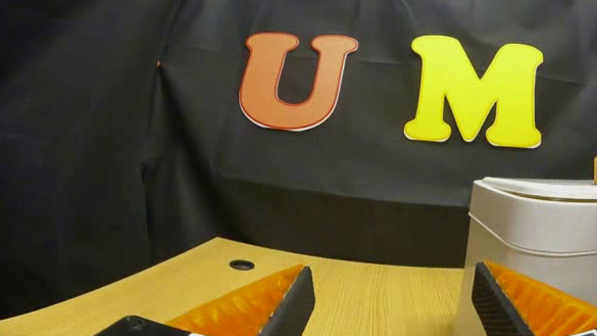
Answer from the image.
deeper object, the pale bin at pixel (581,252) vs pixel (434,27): pixel (434,27)
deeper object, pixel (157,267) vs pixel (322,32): pixel (322,32)
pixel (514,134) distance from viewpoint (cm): 62
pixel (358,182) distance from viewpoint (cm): 72
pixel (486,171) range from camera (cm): 64
